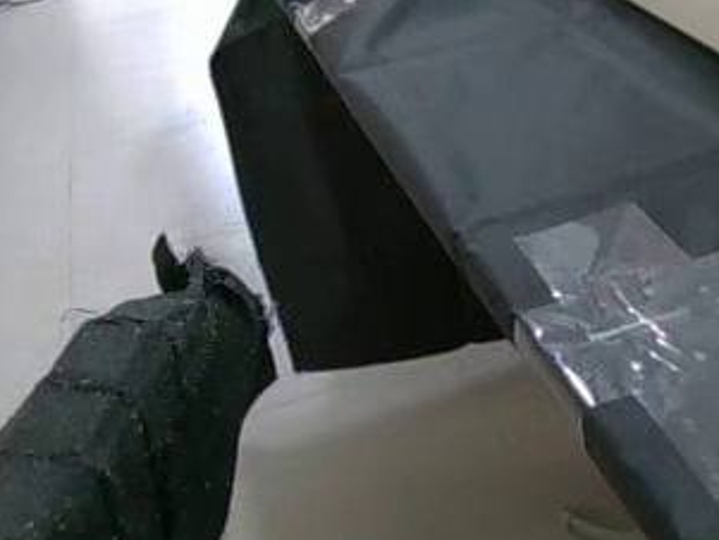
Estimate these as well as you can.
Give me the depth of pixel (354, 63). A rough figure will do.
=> 610 mm
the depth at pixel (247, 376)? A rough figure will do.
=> 102 mm
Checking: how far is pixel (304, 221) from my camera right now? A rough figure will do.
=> 1086 mm
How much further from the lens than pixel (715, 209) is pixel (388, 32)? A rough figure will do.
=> 248 mm
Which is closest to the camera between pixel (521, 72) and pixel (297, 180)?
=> pixel (521, 72)
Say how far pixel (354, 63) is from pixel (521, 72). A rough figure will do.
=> 114 mm
